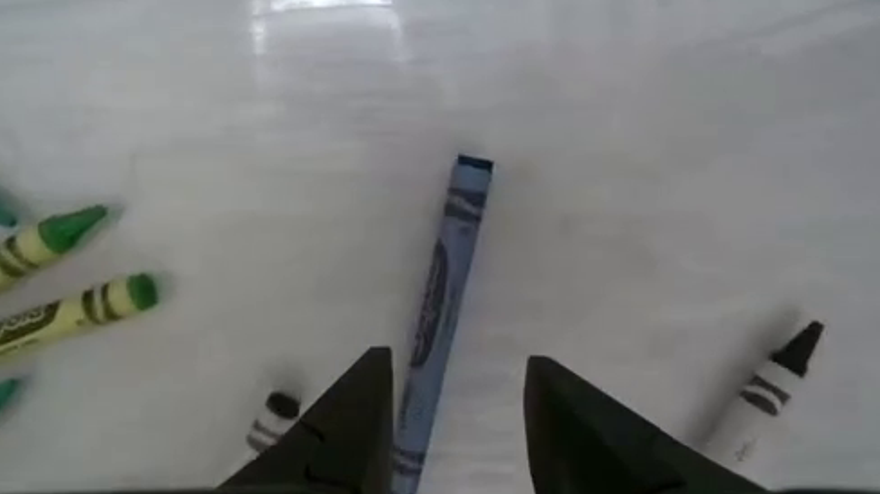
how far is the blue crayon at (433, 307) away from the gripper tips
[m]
0.022 m, roughly.
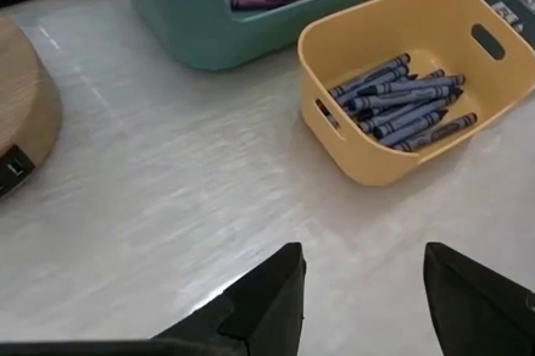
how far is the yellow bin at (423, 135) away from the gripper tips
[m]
0.199 m, roughly.
